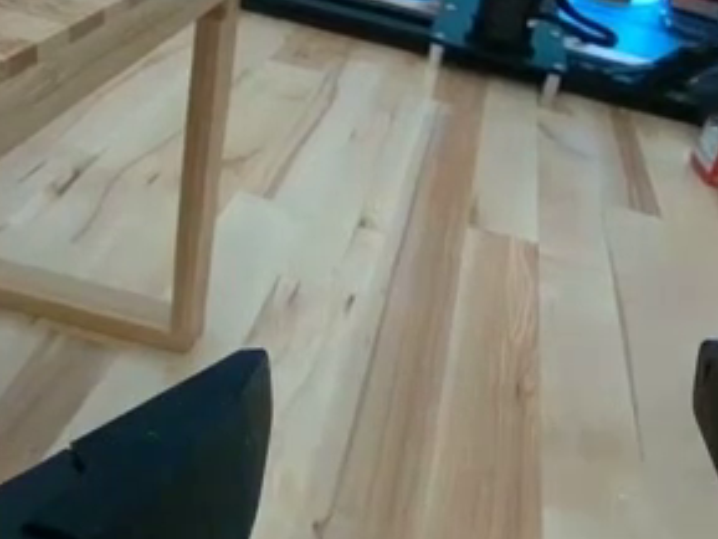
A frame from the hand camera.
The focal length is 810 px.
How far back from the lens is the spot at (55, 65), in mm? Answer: 164mm
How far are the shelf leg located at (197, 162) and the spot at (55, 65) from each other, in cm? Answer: 14.1cm
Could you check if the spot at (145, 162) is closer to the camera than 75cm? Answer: yes
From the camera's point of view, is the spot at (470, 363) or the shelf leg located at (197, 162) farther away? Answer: the spot at (470, 363)
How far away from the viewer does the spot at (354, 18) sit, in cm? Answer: 75.7cm
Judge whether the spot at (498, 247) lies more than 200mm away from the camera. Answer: yes
